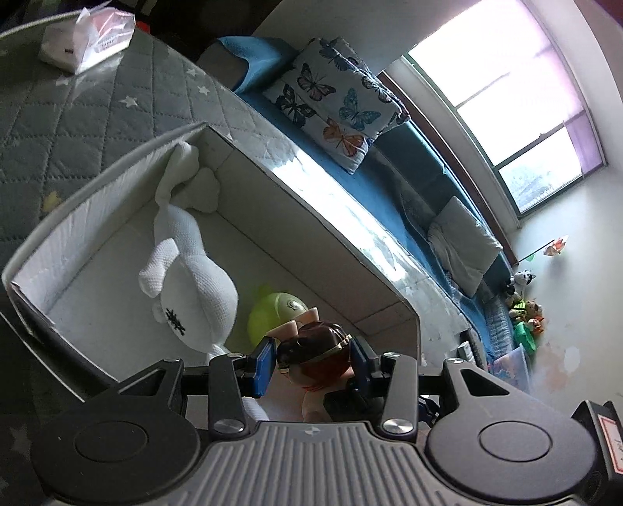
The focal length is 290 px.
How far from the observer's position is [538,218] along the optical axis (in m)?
2.178

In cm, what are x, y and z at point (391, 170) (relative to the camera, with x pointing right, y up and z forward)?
(46.7, 60.4, 161.8)

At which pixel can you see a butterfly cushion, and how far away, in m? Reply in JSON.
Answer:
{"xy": [334, 109], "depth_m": 1.230}

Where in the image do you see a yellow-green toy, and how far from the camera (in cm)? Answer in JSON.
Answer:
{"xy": [276, 311], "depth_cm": 19.0}

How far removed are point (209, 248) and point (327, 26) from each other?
1739 millimetres

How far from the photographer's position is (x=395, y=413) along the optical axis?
2.62 inches

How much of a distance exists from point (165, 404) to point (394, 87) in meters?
2.139

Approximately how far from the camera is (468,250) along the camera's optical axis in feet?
5.669

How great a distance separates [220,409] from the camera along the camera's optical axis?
0.068 meters

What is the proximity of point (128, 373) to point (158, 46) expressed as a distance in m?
0.472

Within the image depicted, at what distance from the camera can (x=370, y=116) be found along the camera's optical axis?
1268mm

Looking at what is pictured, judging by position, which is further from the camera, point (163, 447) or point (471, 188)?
point (471, 188)

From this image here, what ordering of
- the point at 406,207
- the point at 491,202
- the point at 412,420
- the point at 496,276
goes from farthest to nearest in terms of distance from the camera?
the point at 491,202 > the point at 496,276 > the point at 406,207 > the point at 412,420

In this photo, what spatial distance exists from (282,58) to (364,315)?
4.264ft

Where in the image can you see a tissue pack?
(85, 39)

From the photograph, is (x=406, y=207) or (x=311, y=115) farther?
(x=406, y=207)

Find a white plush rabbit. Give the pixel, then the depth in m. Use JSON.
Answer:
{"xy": [187, 280], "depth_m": 0.151}

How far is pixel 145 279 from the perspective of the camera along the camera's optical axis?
0.431 ft

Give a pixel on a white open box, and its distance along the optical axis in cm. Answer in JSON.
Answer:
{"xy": [285, 220], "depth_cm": 24.0}

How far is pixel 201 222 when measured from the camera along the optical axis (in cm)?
23.0

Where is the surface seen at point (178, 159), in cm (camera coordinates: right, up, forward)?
(-9.4, 7.7, 17.3)

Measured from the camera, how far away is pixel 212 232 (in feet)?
0.773
